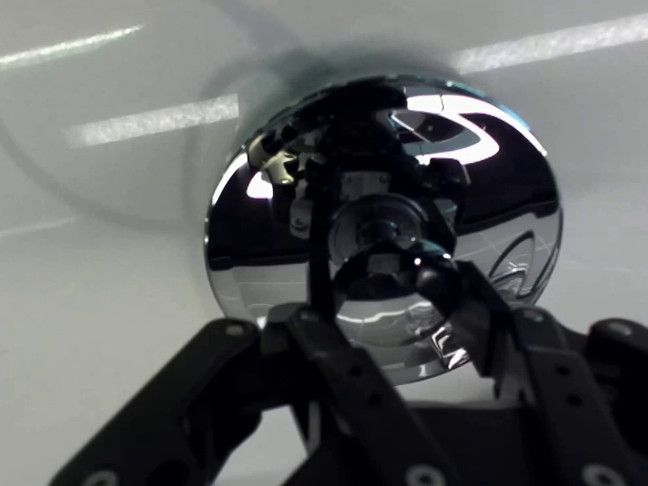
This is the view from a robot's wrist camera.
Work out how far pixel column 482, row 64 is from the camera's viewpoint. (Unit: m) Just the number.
0.176

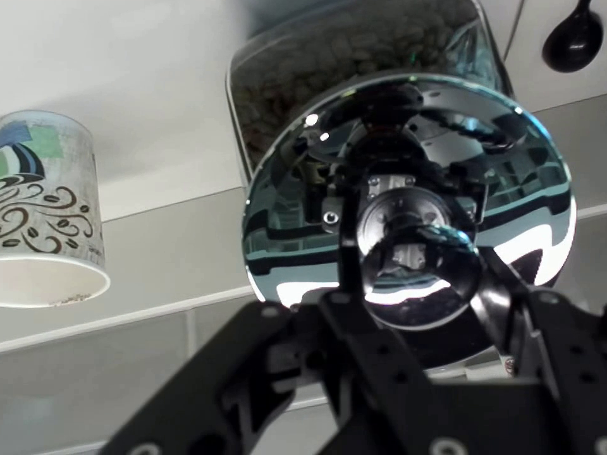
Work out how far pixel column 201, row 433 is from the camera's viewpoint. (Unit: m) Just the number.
0.083

